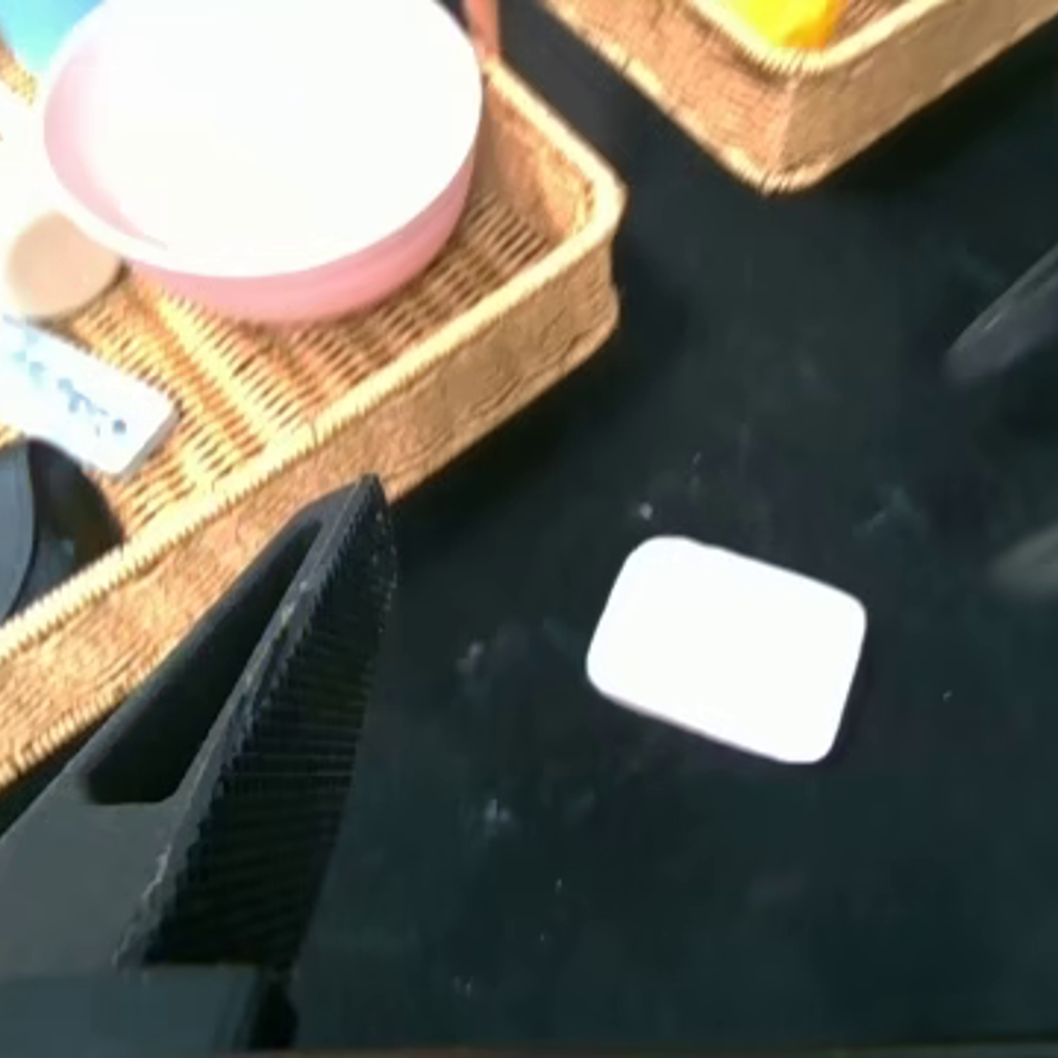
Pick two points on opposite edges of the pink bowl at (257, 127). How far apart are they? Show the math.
Real size ≈ 14.0 cm
Edges: (48, 161), (471, 161)
Size in pixels = 471 − 48 = 423 px
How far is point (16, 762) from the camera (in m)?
0.31
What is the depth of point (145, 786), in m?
0.08
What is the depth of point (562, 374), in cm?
38.2
